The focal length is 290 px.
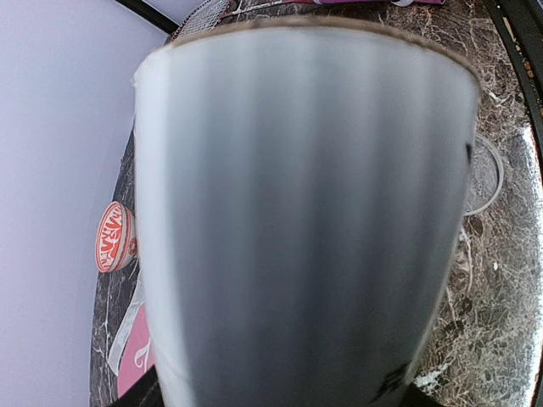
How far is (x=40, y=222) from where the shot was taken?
0.484 m

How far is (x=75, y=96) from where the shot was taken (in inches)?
21.69

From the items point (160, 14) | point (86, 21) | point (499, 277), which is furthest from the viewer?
point (160, 14)

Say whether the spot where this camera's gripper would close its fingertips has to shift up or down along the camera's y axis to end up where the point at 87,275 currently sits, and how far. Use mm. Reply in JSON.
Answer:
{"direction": "down", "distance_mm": 104}

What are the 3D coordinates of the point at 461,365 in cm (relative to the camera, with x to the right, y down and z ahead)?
(13.2, 10.8, 14.3)

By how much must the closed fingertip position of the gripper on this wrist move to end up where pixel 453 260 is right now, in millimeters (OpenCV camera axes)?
(128, -15, 77)

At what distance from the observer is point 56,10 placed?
0.484 metres

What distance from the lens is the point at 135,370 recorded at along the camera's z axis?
0.343m

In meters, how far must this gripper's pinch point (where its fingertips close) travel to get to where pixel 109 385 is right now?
0.529

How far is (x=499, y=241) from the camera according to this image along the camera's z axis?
0.492ft

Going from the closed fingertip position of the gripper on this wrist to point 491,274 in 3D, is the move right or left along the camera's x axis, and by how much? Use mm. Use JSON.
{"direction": "right", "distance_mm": 149}

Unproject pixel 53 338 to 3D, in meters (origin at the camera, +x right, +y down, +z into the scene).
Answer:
(-0.459, 0.291, 0.469)

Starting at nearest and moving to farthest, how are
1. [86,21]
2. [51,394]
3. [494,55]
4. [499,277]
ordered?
[499,277], [494,55], [51,394], [86,21]

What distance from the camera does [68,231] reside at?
53.3 centimetres

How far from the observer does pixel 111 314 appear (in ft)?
1.533

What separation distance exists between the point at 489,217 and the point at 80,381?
783mm

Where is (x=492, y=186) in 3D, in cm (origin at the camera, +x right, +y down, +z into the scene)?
(16.1, -1.3, 16.1)

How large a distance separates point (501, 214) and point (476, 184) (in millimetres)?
29

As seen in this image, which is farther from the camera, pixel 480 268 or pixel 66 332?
pixel 66 332

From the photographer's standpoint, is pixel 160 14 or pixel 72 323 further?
pixel 160 14

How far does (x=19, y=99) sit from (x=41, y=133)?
9.7 centimetres

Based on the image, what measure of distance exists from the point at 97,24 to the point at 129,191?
0.485m

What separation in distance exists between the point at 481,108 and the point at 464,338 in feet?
0.560

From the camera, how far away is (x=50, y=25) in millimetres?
479

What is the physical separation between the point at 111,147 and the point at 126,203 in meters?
0.195

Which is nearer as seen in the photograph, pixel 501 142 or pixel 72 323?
pixel 501 142

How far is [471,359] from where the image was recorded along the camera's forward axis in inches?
5.49
